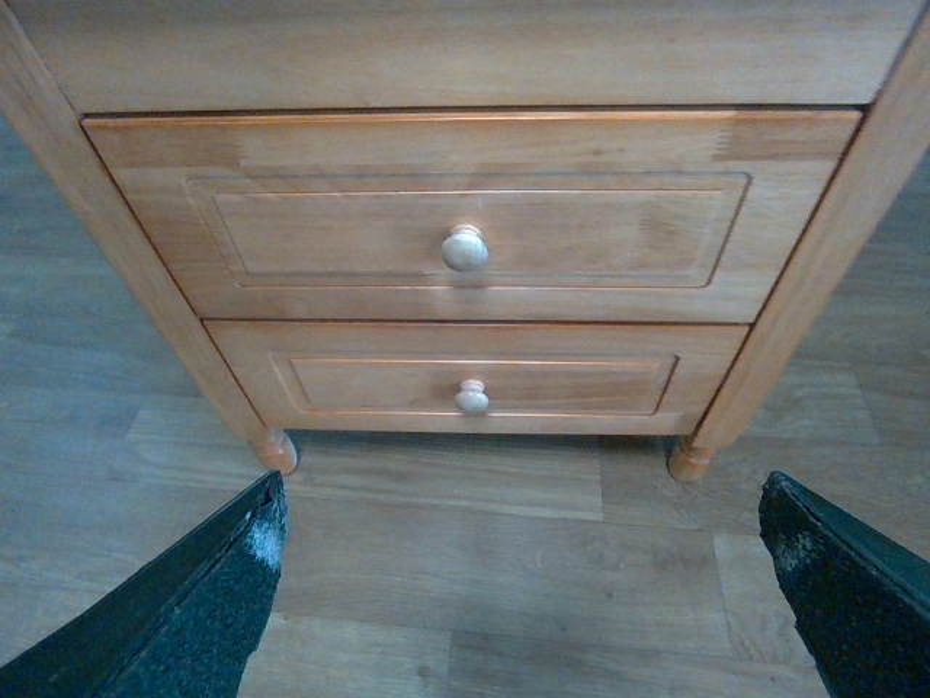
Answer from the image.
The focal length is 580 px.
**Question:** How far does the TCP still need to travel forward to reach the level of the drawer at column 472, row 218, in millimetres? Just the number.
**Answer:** 233

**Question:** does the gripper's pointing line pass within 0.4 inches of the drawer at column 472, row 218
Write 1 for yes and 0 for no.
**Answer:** 0

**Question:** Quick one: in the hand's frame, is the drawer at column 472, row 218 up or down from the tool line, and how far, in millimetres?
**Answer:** down by 23

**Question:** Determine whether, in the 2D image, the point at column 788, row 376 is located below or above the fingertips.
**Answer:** above

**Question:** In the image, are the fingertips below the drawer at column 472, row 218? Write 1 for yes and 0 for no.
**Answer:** 1

